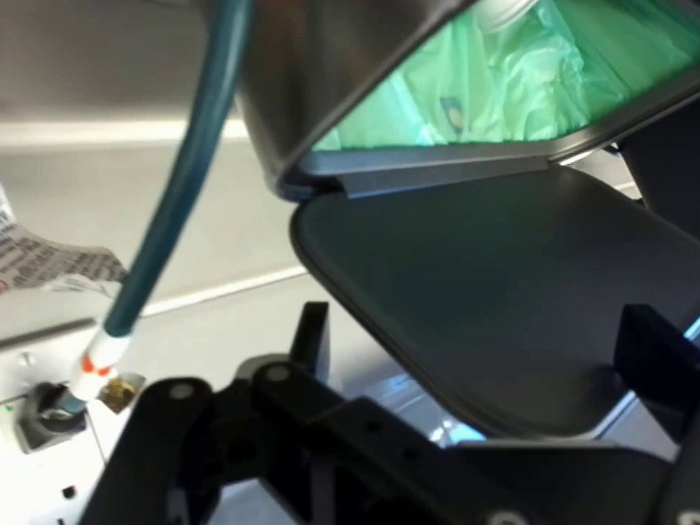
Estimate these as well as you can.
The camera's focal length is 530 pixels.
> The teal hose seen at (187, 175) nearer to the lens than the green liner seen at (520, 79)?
Yes
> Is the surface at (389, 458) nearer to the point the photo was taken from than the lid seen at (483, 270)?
Yes
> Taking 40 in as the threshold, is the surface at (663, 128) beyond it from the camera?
No
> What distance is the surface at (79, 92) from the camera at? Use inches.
That's 10.4 in.
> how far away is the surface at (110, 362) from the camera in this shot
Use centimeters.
Somewhere near 16.5 cm.
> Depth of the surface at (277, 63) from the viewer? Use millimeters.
Around 141 mm.
